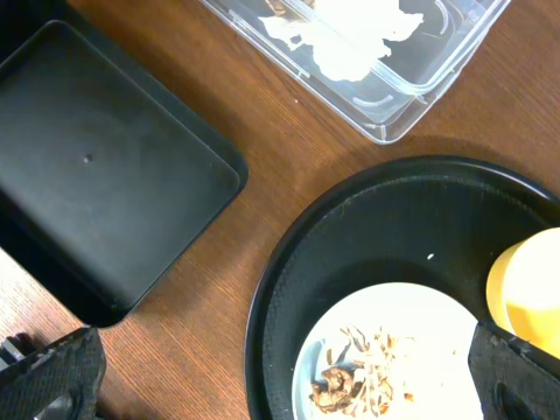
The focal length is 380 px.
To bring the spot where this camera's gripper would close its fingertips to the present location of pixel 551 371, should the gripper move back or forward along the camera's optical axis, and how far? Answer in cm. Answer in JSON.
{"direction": "back", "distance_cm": 2.9}

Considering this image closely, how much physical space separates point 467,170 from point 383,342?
181mm

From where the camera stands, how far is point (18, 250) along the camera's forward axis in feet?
1.07

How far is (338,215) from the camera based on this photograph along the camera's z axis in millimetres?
357

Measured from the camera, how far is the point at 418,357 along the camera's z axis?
1.109 feet

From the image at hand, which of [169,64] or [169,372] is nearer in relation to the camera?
[169,372]

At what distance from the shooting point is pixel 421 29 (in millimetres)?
381

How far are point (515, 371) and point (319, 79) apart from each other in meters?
0.34

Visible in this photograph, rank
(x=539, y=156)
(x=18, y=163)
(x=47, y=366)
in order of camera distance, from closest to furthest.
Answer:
(x=47, y=366) < (x=18, y=163) < (x=539, y=156)

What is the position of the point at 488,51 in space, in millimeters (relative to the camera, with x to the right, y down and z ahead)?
(221, -168, 393)

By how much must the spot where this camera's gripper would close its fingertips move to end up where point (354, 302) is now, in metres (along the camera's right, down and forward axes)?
(0.065, 0.049, 0.241)

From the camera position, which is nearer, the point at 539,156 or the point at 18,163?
the point at 18,163

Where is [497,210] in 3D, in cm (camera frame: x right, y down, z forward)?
(21.5, 0.1, 36.5)

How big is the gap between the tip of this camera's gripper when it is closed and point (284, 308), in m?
0.26

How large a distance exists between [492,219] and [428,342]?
0.14 m

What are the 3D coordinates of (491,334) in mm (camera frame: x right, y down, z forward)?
(48, 28, 85)

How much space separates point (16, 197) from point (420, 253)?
378mm

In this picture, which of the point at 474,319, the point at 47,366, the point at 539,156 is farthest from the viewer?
the point at 539,156

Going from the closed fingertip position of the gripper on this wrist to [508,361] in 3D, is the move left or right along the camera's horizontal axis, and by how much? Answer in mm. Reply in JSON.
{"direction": "right", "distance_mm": 47}

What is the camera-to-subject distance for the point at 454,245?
36.0 centimetres

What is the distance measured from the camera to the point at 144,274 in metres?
0.34

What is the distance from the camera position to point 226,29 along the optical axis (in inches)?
15.03

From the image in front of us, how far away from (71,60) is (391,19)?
30.2 cm

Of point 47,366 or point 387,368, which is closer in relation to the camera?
point 47,366

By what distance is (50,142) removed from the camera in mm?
356

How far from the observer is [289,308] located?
13.60 inches

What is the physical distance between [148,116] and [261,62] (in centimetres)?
12.2
